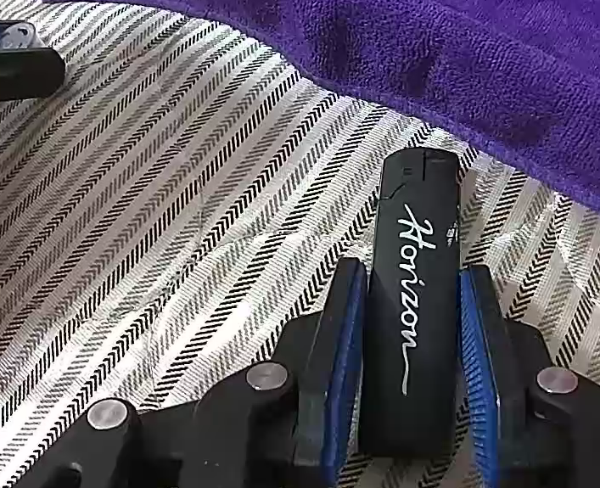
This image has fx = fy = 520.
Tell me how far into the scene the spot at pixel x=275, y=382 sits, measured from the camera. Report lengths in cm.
The camera is 8.4 centimetres from the spot at pixel x=275, y=382.

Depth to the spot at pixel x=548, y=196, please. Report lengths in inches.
Looks like 5.3 inches.

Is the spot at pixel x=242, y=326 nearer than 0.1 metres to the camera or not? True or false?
false

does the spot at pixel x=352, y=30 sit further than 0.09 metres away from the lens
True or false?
true

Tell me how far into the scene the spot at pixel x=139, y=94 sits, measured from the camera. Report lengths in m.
The depth is 0.173 metres.

